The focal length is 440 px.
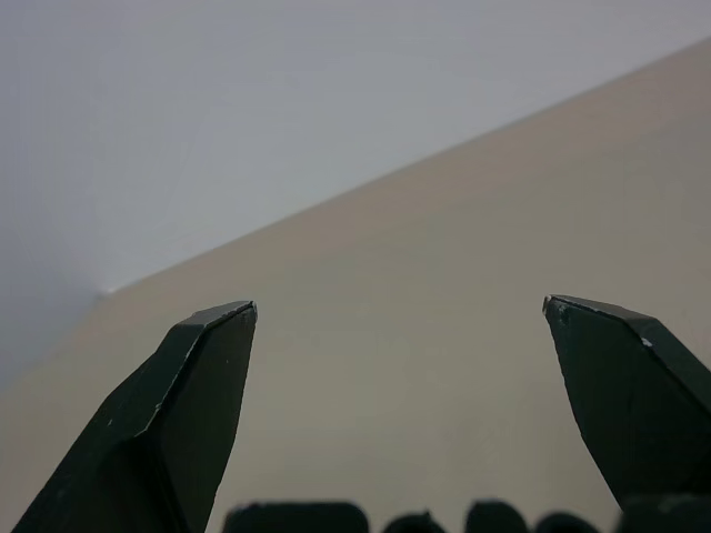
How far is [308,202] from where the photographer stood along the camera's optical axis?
0.667m

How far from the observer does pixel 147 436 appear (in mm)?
58

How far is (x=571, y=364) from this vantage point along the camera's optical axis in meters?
0.092

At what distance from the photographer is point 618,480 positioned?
0.077 meters

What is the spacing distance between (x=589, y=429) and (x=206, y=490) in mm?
72

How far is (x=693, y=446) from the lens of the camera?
63mm

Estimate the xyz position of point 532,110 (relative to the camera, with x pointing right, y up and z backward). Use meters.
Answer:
(0.226, 0.193, -0.540)

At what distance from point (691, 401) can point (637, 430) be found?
0.040 ft

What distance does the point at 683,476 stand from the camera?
0.063 metres

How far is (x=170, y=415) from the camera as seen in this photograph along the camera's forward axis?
0.062m

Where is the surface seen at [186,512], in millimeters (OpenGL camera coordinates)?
(-25, -37, -65)

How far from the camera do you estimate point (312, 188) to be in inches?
25.69

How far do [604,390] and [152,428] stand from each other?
0.077 metres

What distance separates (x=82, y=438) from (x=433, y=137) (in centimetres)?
57.4

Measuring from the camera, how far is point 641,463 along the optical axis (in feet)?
0.233

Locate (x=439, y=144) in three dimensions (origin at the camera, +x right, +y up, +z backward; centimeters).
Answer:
(11.9, 16.2, -58.3)
